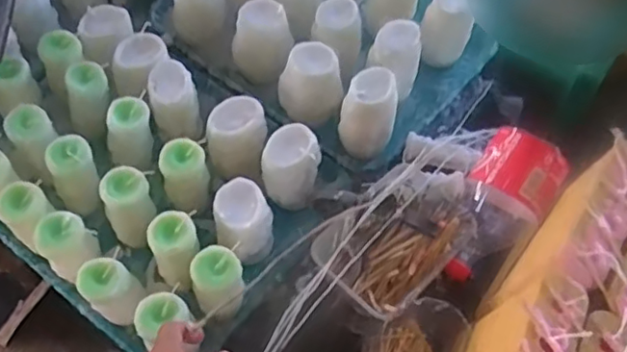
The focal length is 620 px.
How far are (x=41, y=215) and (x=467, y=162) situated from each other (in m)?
0.517

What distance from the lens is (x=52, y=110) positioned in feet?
2.872

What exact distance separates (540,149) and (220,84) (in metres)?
0.445

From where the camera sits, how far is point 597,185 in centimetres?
56.8

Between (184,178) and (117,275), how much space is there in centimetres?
14.2

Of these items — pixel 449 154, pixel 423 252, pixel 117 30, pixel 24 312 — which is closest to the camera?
pixel 423 252

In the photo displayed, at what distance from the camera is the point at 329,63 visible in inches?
30.68

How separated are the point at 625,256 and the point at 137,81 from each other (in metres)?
0.598

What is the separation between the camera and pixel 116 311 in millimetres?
659

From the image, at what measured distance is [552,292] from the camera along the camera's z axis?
520 mm

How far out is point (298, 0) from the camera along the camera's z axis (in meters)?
0.865

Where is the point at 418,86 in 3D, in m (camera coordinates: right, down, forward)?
(0.155, -0.133, 0.919)

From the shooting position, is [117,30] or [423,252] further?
[117,30]

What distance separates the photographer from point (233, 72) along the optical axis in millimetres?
933

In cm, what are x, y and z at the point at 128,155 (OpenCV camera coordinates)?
(-22.7, -2.5, 75.4)

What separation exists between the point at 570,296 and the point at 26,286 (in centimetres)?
122.8

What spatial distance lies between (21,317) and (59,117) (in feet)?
1.749

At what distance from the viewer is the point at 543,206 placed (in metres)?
0.705

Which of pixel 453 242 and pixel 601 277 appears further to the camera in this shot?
pixel 453 242

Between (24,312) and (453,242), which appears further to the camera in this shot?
(24,312)

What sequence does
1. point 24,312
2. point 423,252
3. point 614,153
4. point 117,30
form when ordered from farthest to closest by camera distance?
point 24,312, point 117,30, point 423,252, point 614,153

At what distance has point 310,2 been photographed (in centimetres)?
86.6

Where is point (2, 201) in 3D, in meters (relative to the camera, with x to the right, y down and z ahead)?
(-0.343, 0.028, 0.672)
